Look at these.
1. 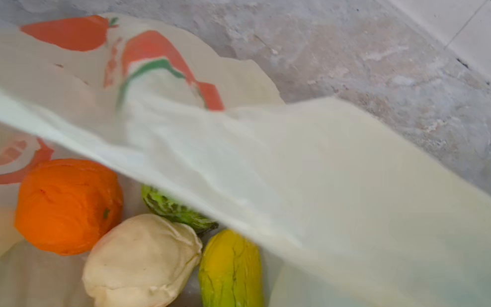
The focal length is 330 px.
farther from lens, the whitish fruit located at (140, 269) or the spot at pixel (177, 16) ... spot at pixel (177, 16)
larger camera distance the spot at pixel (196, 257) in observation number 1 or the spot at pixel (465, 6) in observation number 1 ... spot at pixel (465, 6) in observation number 1
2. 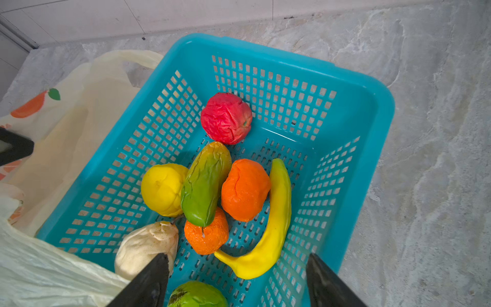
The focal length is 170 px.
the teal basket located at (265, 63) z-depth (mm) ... 196
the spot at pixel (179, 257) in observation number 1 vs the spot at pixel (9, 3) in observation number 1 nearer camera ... spot at pixel (179, 257) in observation number 1
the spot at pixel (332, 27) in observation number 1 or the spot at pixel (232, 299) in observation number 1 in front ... spot at pixel (232, 299) in observation number 1
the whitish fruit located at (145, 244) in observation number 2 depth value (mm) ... 200
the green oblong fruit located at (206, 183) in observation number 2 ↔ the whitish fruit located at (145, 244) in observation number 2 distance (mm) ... 99
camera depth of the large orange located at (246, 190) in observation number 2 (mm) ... 188
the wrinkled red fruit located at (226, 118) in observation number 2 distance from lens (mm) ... 222
